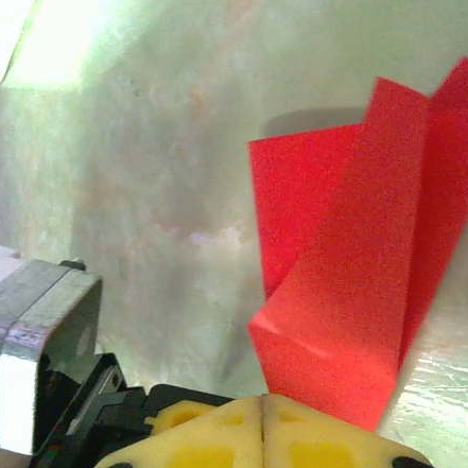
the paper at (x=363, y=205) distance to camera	11.5 centimetres
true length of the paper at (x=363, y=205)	10.5 centimetres
